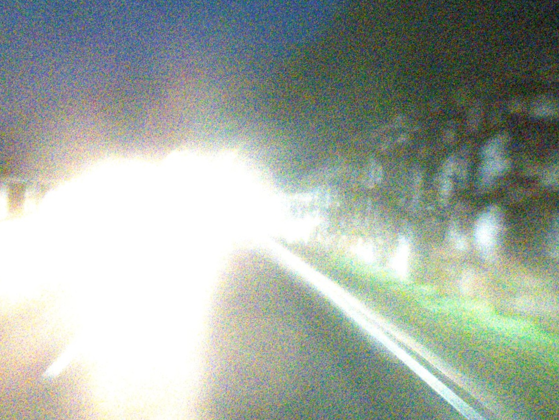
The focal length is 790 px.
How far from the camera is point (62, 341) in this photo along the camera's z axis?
832 cm

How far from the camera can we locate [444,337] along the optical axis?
27.2ft

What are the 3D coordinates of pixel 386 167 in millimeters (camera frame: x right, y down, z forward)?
(2283, -871, 16966)

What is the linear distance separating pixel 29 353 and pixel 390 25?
23.9 meters

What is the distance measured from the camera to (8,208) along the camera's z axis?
26.0m

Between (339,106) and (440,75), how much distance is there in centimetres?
1872

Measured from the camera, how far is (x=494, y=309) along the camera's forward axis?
30.7 ft

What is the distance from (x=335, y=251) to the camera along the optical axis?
2082 centimetres

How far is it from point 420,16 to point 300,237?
8.07 meters

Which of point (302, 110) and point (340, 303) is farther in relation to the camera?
point (302, 110)

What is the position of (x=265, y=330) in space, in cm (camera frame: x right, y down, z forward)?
(-17, 135, 931)

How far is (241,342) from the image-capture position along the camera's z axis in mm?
8488

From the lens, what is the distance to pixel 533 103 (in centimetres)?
929

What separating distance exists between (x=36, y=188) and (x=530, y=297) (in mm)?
25019

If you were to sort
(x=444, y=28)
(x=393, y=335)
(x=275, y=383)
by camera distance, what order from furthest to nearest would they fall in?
(x=444, y=28) > (x=393, y=335) > (x=275, y=383)

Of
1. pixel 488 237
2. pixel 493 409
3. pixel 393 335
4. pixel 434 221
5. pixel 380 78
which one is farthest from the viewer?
pixel 380 78

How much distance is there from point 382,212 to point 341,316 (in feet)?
20.6

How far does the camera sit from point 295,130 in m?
65.2

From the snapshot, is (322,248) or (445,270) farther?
(322,248)

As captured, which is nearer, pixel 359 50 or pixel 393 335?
pixel 393 335

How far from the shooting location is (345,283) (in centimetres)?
1401

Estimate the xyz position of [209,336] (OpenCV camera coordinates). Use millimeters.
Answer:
(-794, 1358, 8917)

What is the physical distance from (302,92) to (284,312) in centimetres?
3994
